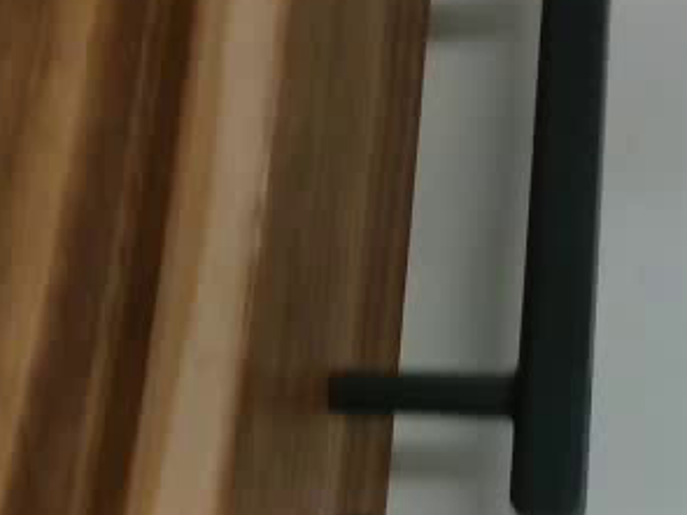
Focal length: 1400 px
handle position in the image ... (557, 171)
